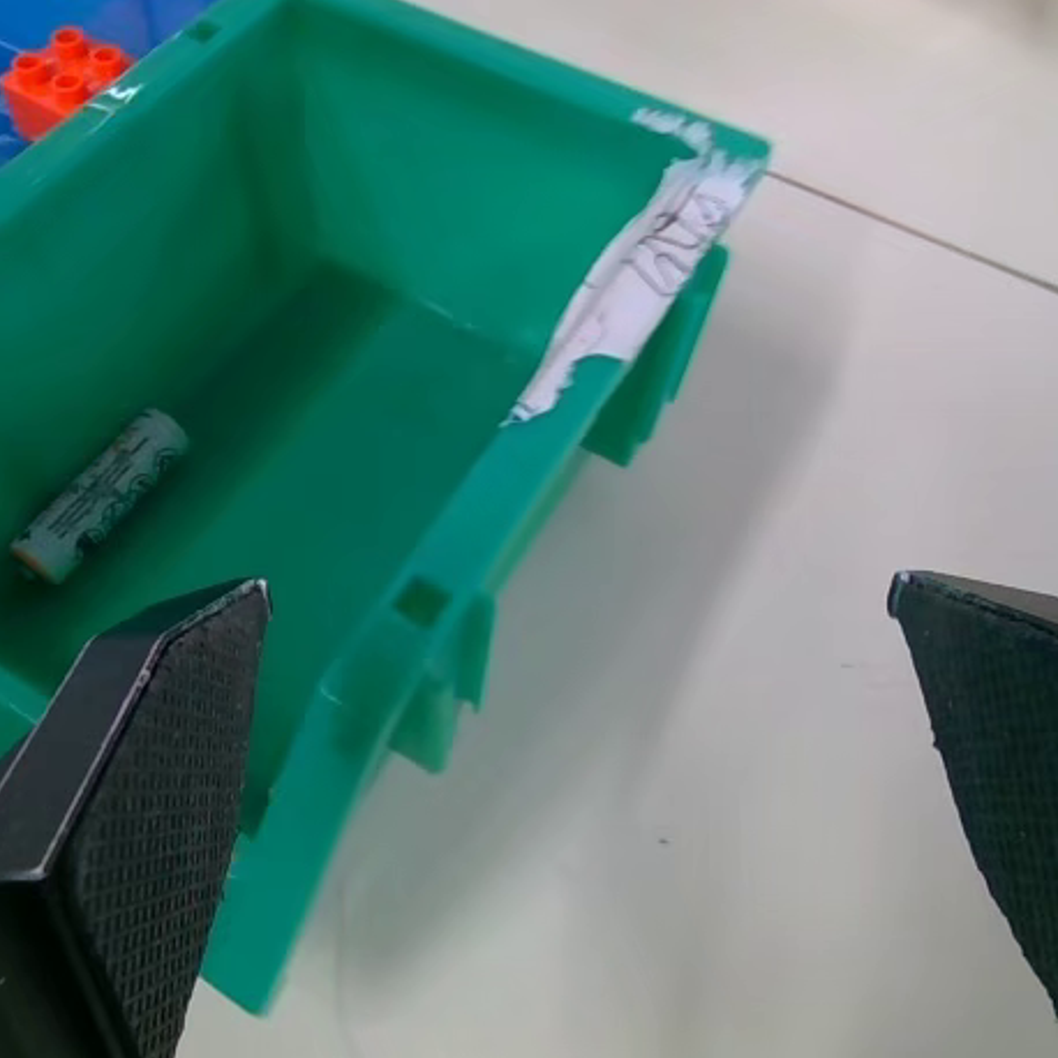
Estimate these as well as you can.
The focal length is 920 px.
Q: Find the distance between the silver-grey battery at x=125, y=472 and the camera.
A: 22.2 centimetres.
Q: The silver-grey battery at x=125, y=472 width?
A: 1.5 centimetres.
